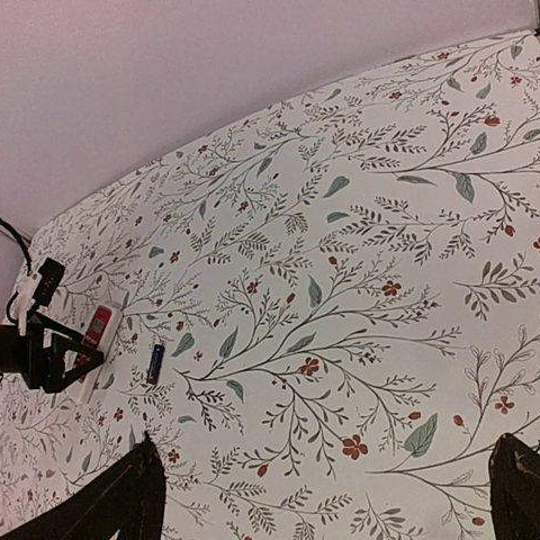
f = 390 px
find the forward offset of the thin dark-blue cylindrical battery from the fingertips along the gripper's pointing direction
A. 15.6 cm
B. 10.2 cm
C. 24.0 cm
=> C
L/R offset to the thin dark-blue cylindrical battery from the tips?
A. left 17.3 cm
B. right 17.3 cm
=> A
